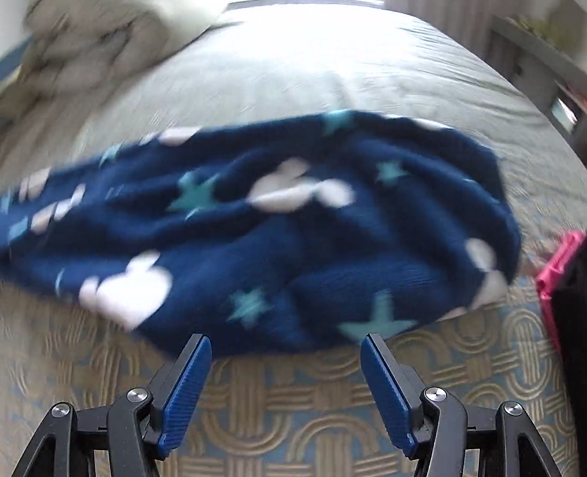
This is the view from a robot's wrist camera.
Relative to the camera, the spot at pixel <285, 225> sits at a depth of 223 mm.
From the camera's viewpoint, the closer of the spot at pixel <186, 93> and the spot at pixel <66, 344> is the spot at pixel <66, 344>.
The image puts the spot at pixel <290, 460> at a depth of 155 mm.
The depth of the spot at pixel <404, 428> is 65 mm.
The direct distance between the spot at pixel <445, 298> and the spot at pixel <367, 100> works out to 333 mm.
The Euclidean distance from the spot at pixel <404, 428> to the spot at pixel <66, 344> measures 289 mm.
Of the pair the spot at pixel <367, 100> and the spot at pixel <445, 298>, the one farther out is the spot at pixel <367, 100>.
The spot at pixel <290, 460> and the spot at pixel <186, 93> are 537 mm apart.
